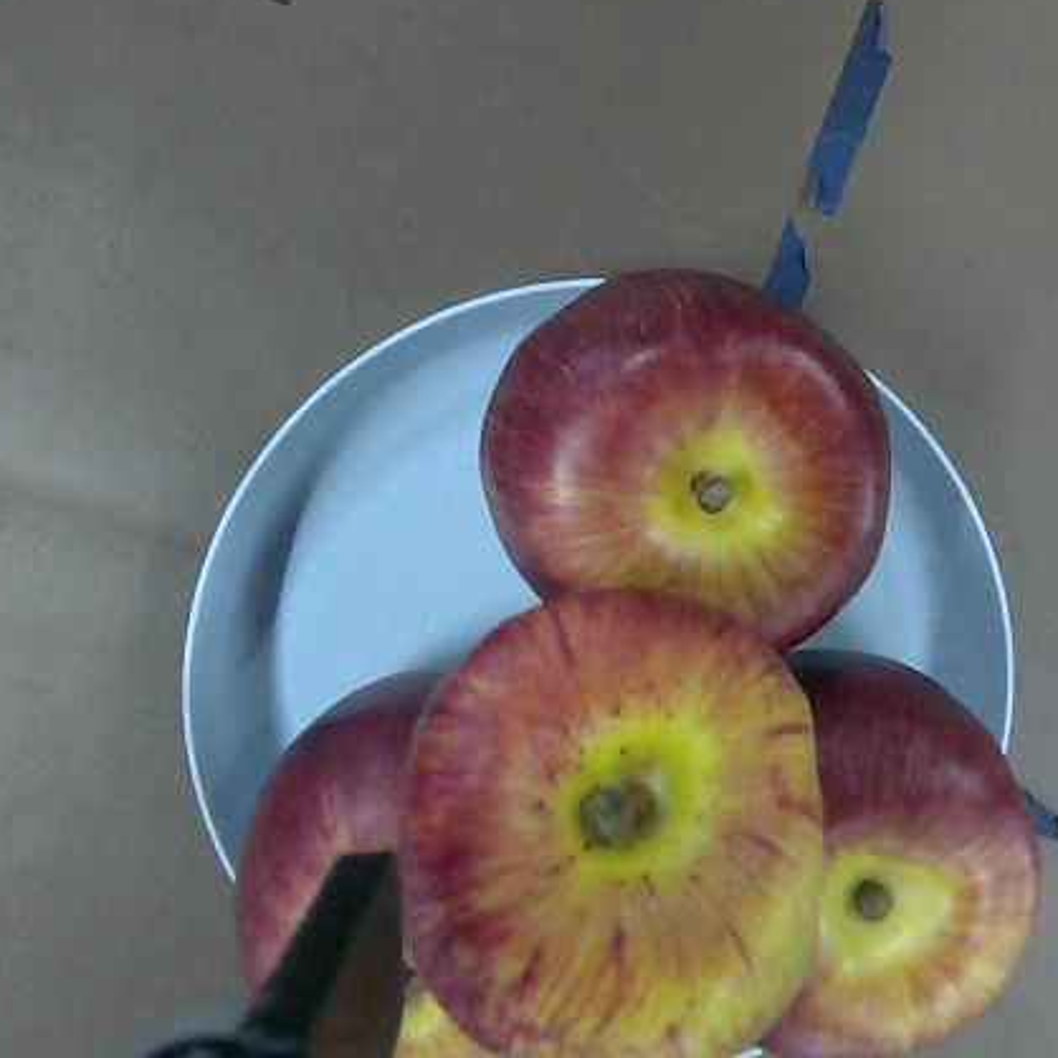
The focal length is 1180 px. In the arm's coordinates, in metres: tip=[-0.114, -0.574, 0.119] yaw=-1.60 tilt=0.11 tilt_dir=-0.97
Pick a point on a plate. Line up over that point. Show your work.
Plate: pixel (360, 565)
Going straight down, the gripper lands at: (753, 877)
Gap right in the picture: about -0.072 m
Gap up in the picture: about 0.030 m
Picture right, in the arm's axes = (cos(yaw), sin(yaw)) = (cos(-1.60), sin(-1.60)) = (-0.029, -1.000)
Picture up, in the arm's axes = (-sin(yaw), cos(yaw)) = (1.000, -0.029)
Move = gap right * picture right + gap up * picture up = -0.072 * (-0.029, -1.000) + 0.030 * (1.000, -0.029) = (0.032, 0.071) m
New position = tip + move = (-0.114, -0.574) + (0.032, 0.071) = (-0.082, -0.503) m
Distance to move = sqrt(0.032^2 + 0.071^2) = 0.078 m
Lined up already (within 0.02 m)? 0.078 >= 0.02, so no
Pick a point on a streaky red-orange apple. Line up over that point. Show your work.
Streaky red-orange apple: pixel (687, 439)
Going straight down, the gripper lands at: (753, 877)
Gap right in the picture: about -0.004 m
Gap up in the picture: about 0.059 m
Picture right, in the arm's axes = (cos(yaw), sin(yaw)) = (cos(-1.60), sin(-1.60)) = (-0.029, -1.000)
Picture up, in the arm's axes = (-sin(yaw), cos(yaw)) = (1.000, -0.029)
Move = gap right * picture right + gap up * picture up = -0.004 * (-0.029, -1.000) + 0.059 * (1.000, -0.029) = (0.059, 0.002) m
New position = tip + move = (-0.114, -0.574) + (0.059, 0.002) = (-0.055, -0.572) m
Distance to move = sqrt(0.059^2 + 0.002^2) = 0.059 m
Lined up already (within 0.02 m)? 0.059 >= 0.02, so no
